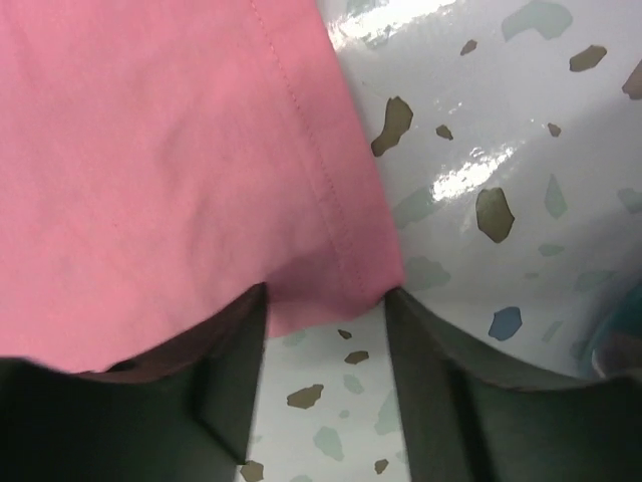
Relative to the camera, point <230, 327> sits at a depth of 3.9 in.
Point <250, 183> appears at a camera distance of 5.4 in.
The camera's distance to point <305, 180> comes out to 5.4 in.
From the viewpoint of this photo, point <429, 155> is 5.1 in away.
Along the camera's viewing axis, point <156, 78> is 5.0 in out.
Point <74, 67> sits 5.0 in from the camera.
From where the picture was taken, point <182, 44> is about 4.8 in away.
